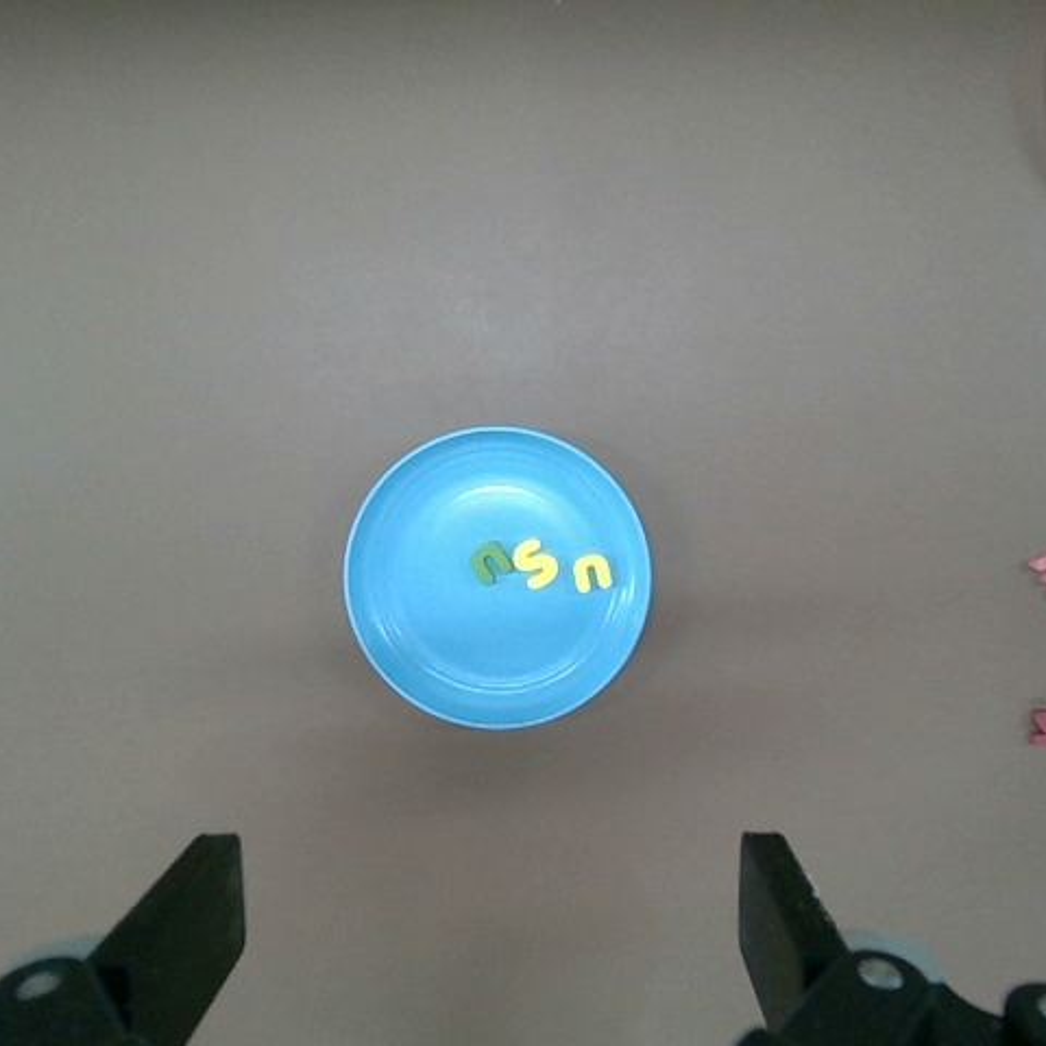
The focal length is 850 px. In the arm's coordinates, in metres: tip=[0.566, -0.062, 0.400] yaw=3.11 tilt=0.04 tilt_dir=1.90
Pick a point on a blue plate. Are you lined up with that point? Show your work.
Blue plate: pixel (500, 561)
Where the gripper would land: (523, 550)
Offset right in the picture: about -0.015 m
Offset up in the picture: about -0.006 m
Picture right, in the arm's axes = (cos(yaw), sin(yaw)) = (cos(3.11), sin(3.11)) = (-1.000, 0.032)
Picture up, in the arm's axes = (-sin(yaw), cos(yaw)) = (-0.032, -1.000)
Move = offset right * picture right + offset up * picture up = -0.015 * (-1.000, 0.032) + (-0.006) * (-0.032, -1.000) = (0.015, 0.006) m
Target = tip + move = (0.566, -0.062) + (0.015, 0.006) = (0.581, -0.056) m
Distance to move = sqrt(0.015^2 + 0.006^2) = 0.016 m
Lined up (within 0.02 m)? 0.016 < 0.02, so yes
